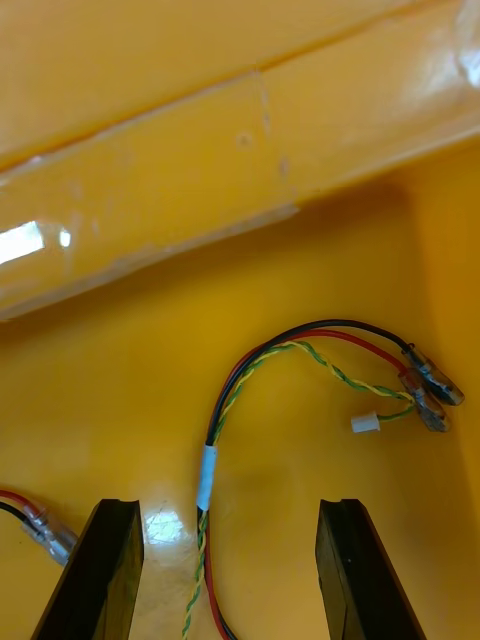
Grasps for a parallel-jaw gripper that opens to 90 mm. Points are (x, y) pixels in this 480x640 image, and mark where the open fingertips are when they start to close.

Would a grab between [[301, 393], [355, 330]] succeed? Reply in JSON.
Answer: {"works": true}

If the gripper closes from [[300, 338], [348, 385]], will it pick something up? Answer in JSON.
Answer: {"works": false, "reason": "slips"}

